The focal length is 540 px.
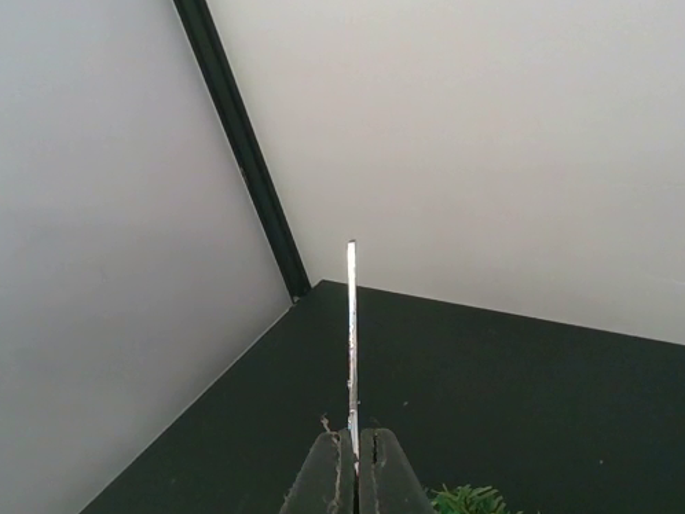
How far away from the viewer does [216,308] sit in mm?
824

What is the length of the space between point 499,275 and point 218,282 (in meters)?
0.41

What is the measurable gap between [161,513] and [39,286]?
29.4cm

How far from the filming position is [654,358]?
57.5cm

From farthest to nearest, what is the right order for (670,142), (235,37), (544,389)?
(235,37) → (544,389) → (670,142)

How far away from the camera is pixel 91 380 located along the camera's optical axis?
2.226ft

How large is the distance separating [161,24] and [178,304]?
377 mm

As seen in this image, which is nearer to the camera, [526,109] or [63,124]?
[526,109]

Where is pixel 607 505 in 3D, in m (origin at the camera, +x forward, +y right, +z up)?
(0.455, 0.229, -0.214)

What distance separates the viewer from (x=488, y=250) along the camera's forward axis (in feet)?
2.20

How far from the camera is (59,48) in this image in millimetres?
610

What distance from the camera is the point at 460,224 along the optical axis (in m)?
0.68

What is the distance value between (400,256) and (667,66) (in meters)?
0.40

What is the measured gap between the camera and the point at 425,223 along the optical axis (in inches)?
27.81

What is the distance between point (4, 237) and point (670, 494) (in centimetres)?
70.1

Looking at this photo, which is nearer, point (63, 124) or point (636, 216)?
point (636, 216)

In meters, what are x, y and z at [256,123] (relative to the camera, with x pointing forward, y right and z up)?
(0.792, -0.125, 0.195)

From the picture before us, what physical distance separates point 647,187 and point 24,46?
0.66 metres

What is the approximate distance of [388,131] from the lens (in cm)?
65.9

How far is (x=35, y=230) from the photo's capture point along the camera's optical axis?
0.61 metres

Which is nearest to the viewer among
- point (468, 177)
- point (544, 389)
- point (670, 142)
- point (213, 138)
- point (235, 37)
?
point (670, 142)

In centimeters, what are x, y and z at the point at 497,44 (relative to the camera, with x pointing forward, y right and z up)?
(52.3, 14.9, 20.5)
